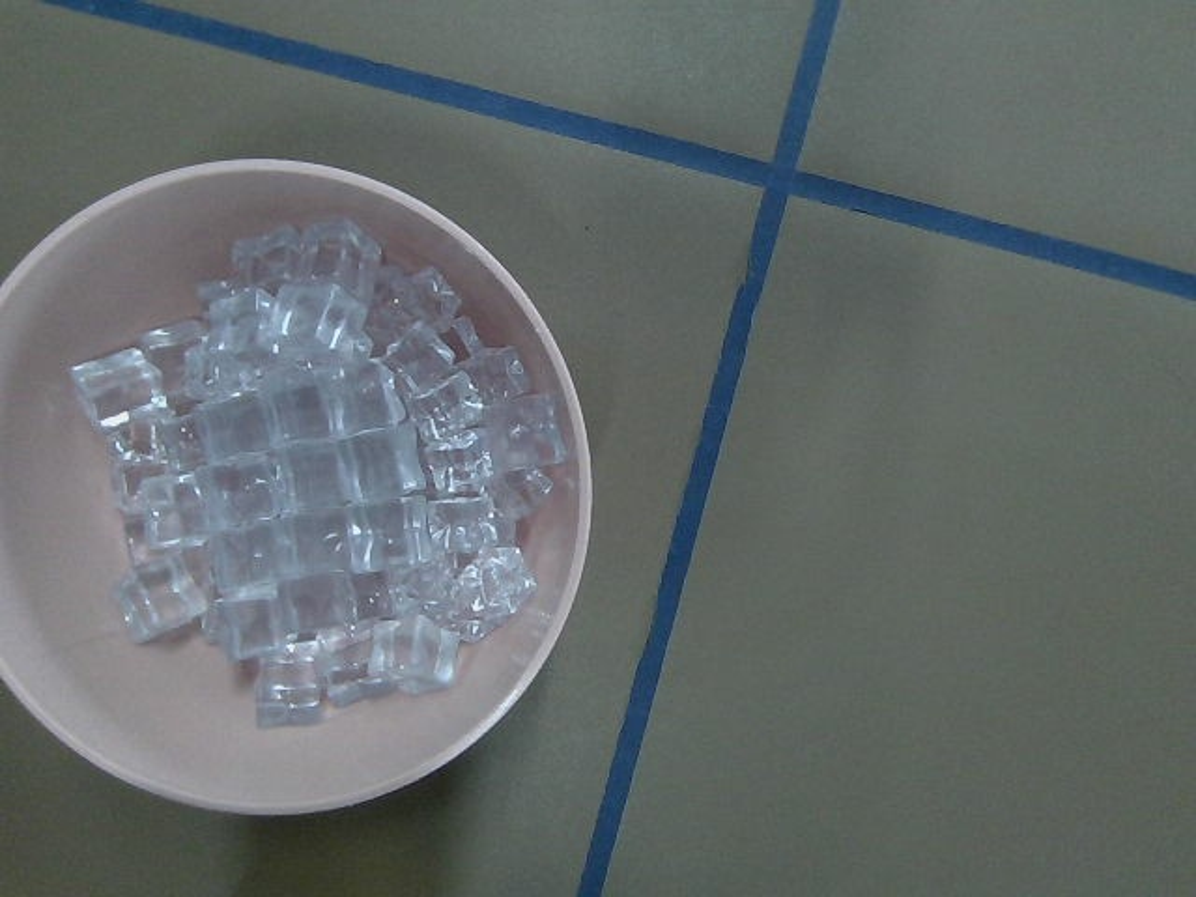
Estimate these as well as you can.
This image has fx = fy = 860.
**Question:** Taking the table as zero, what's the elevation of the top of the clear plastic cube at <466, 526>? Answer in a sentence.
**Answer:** Measured up from the table, the highest point of the clear plastic cube at <466, 526> is at 5.6 cm.

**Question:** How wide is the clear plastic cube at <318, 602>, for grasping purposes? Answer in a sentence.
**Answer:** The clear plastic cube at <318, 602> measures 2.3 cm across.

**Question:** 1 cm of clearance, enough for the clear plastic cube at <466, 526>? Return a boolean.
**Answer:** false

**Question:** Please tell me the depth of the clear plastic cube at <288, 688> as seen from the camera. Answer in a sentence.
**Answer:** Looking through the camera, the clear plastic cube at <288, 688> is about 31.3 cm away.

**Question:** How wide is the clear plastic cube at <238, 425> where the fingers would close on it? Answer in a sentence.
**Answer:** For the clear plastic cube at <238, 425>, the width is 2.5 cm.

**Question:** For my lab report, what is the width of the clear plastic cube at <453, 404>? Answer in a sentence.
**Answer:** The span of the clear plastic cube at <453, 404> from edge to edge is 2.3 cm.

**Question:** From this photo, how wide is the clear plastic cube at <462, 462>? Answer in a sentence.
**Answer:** The clear plastic cube at <462, 462> has a width of 2.2 cm.

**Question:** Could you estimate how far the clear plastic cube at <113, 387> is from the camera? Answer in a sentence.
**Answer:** The picture puts the clear plastic cube at <113, 387> at a depth of 30.6 cm.

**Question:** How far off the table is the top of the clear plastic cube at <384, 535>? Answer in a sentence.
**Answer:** Measured up from the table, the highest point of the clear plastic cube at <384, 535> is at 6.1 cm.

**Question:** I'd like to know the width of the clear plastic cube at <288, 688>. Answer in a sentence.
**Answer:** The clear plastic cube at <288, 688> is roughly 2.4 cm across.

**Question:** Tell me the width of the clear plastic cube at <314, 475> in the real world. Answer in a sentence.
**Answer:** Width-wise, the clear plastic cube at <314, 475> comes in at 2.2 cm.

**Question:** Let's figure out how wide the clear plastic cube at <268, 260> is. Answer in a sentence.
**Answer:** Width-wise, the clear plastic cube at <268, 260> comes in at 1.9 cm.

